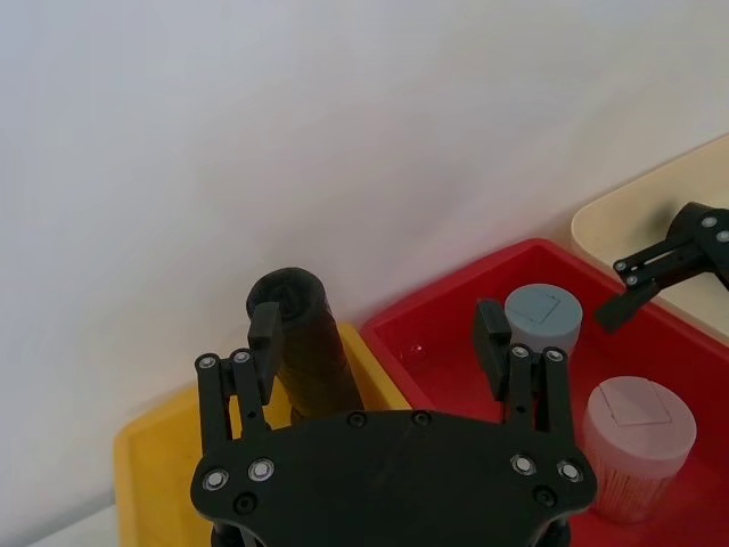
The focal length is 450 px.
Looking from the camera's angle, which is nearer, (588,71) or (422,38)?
(422,38)

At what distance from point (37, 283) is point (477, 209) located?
294mm

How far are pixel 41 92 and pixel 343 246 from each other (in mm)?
181

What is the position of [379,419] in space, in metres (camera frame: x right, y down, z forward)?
(0.004, 0.036, 0.113)

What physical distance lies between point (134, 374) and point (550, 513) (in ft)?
0.910

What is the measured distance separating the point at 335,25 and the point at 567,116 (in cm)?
21.0

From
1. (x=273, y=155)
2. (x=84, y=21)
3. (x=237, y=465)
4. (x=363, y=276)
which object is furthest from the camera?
(x=363, y=276)

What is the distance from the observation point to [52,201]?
21.8cm

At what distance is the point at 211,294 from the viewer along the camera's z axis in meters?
0.286

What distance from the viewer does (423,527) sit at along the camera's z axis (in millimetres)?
88

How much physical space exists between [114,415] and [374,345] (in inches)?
7.25

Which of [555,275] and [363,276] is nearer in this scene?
[363,276]

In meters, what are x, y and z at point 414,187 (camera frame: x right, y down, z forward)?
(0.035, -0.061, 0.314)

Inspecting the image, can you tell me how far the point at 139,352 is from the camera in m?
0.286

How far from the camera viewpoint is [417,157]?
0.304 m

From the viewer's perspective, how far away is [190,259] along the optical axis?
0.268 m

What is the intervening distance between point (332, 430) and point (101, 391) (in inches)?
9.61

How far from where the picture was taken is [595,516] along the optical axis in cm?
27.7

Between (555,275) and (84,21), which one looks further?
(555,275)

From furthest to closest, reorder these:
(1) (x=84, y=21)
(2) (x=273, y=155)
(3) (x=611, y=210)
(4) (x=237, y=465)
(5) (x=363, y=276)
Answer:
1. (3) (x=611, y=210)
2. (5) (x=363, y=276)
3. (2) (x=273, y=155)
4. (1) (x=84, y=21)
5. (4) (x=237, y=465)

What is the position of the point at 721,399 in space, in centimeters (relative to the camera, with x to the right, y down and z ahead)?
(22.2, 7.7, 27.5)

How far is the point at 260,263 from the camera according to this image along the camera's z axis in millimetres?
288

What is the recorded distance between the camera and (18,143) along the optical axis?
0.198 meters
